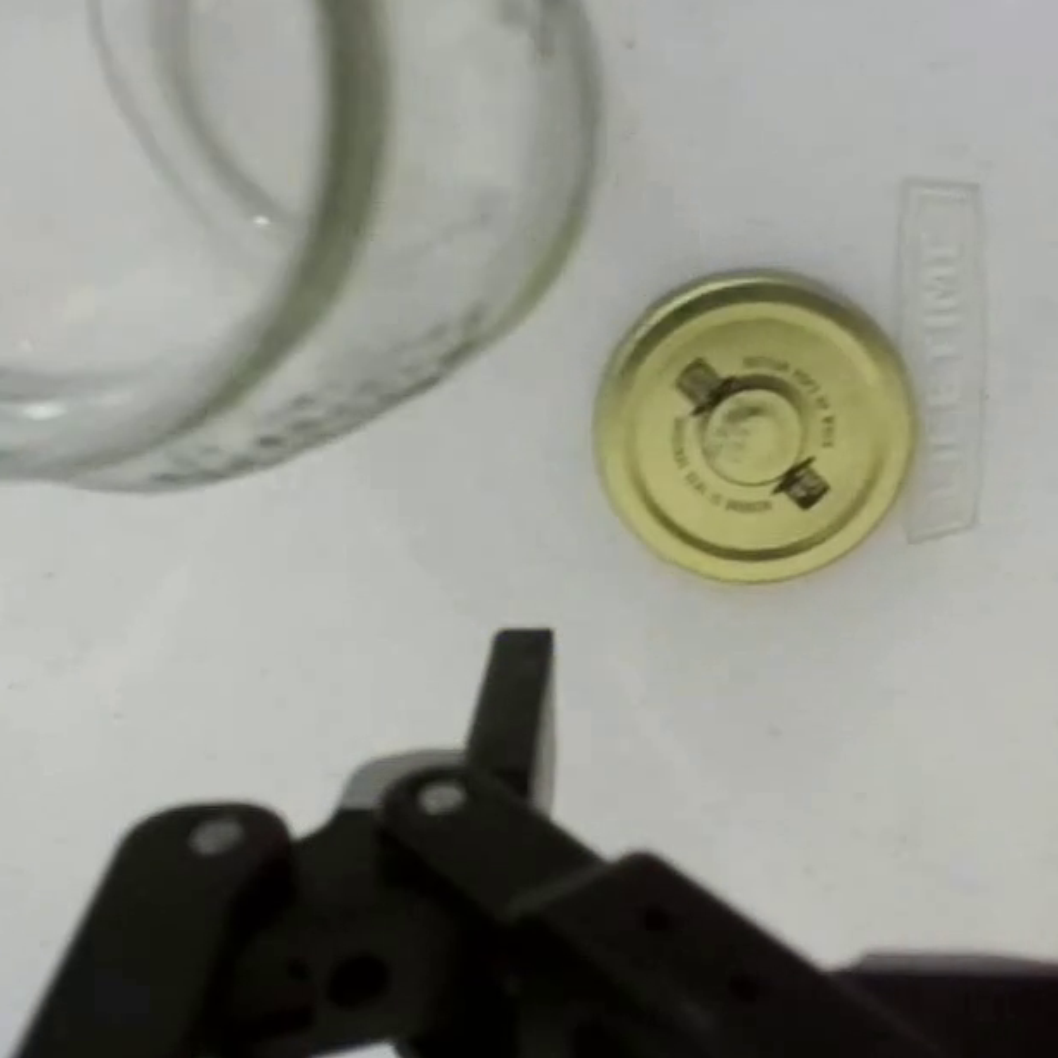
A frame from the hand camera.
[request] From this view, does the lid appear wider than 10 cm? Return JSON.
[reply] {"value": false}
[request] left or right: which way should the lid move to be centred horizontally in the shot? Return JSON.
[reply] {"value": "left"}
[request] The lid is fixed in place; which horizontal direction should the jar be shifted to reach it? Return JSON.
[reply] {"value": "right"}
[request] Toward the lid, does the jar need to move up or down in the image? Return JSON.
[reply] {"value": "down"}
